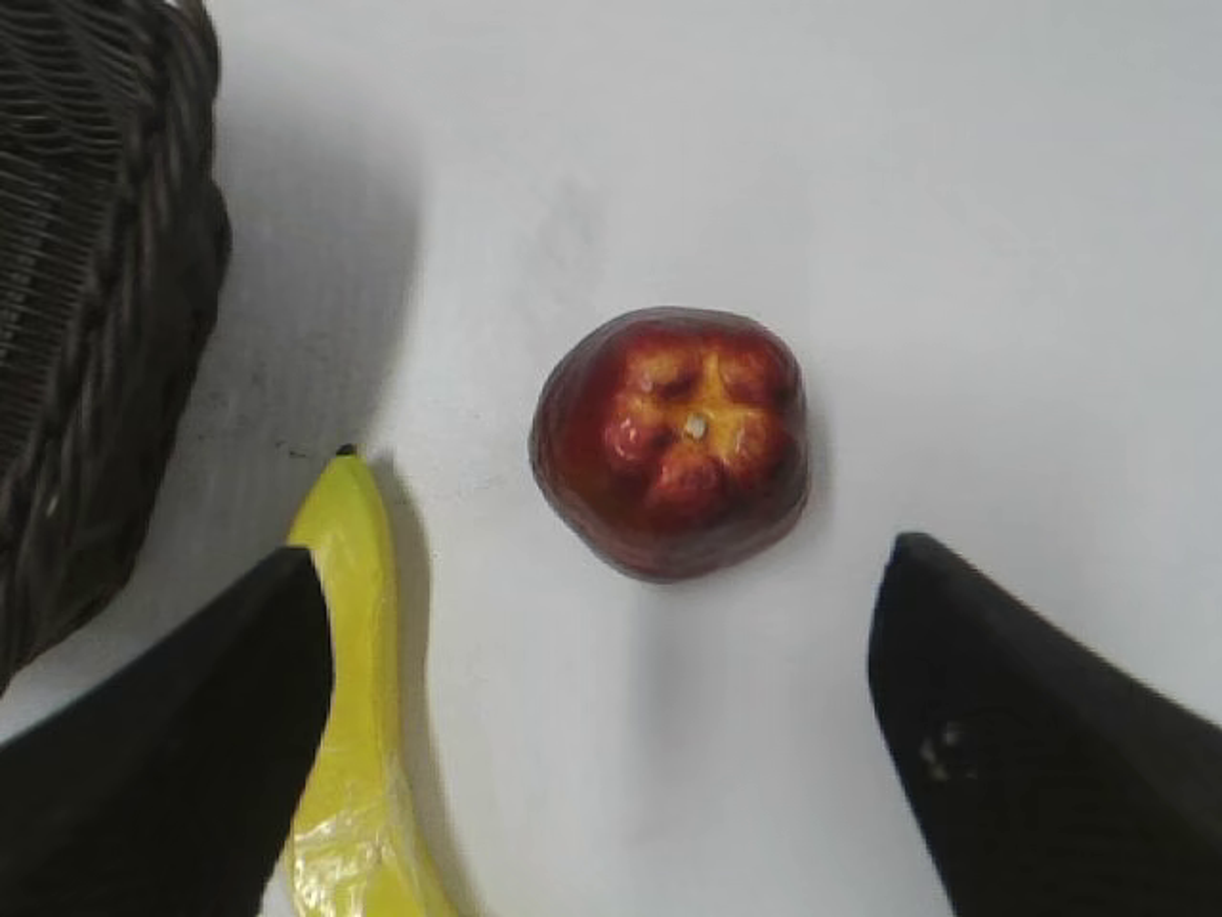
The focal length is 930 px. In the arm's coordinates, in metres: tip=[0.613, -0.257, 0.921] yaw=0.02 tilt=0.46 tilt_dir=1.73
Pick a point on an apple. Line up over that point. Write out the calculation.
Apple: at (671, 442)
Going straight down, the gripper lands at: (626, 550)
Gap right in the image: about 0.009 m
Gap up in the image: about 0.024 m
Image right, in the arm's axes = (cos(yaw), sin(yaw)) = (cos(0.02), sin(0.02)) = (1.000, 0.020)
Image up, in the arm's axes = (-sin(yaw), cos(yaw)) = (-0.020, 1.000)
Move = gap right * image right + gap up * image up = 0.009 * (1.000, 0.020) + 0.024 * (-0.020, 1.000) = (0.009, 0.024) m
Goal = tip + move = (0.613, -0.257) + (0.009, 0.024) = (0.622, -0.233) m
Length of the move = sqrt(0.009^2 + 0.024^2) = 0.026 m
Lined up already (within 0.02 m)? 0.026 >= 0.02, so no
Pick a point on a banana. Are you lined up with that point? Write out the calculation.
Banana: at (361, 709)
Going straight down, the gripper lands at: (626, 550)
Gap right in the image: about -0.067 m
Gap up in the image: about -0.042 m
Image right, in the arm's axes = (cos(yaw), sin(yaw)) = (cos(0.02), sin(0.02)) = (1.000, 0.020)
Image up, in the arm's axes = (-sin(yaw), cos(yaw)) = (-0.020, 1.000)
Move = gap right * image right + gap up * image up = -0.067 * (1.000, 0.020) + (-0.042) * (-0.020, 1.000) = (-0.066, -0.043) m
Goal = tip + move = (0.613, -0.257) + (-0.066, -0.043) = (0.547, -0.300) m
Length of the move = sqrt((-0.066)^2 + (-0.043)^2) = 0.079 m
Lined up (within 0.02 m)? 0.079 >= 0.02, so no
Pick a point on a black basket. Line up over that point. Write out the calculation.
Black basket: at (86, 304)
Going straight down, the gripper lands at: (626, 550)
Gap right in the image: about -0.094 m
Gap up in the image: about 0.049 m
Image right, in the arm's axes = (cos(yaw), sin(yaw)) = (cos(0.02), sin(0.02)) = (1.000, 0.020)
Image up, in the arm's axes = (-sin(yaw), cos(yaw)) = (-0.020, 1.000)
Move = gap right * image right + gap up * image up = -0.094 * (1.000, 0.020) + 0.049 * (-0.020, 1.000) = (-0.095, 0.047) m
Goal = tip + move = (0.613, -0.257) + (-0.095, 0.047) = (0.518, -0.210) m
Length of the move = sqrt((-0.095)^2 + 0.047^2) = 0.106 m
Lined up already (within 0.02 m)? 0.106 >= 0.02, so no
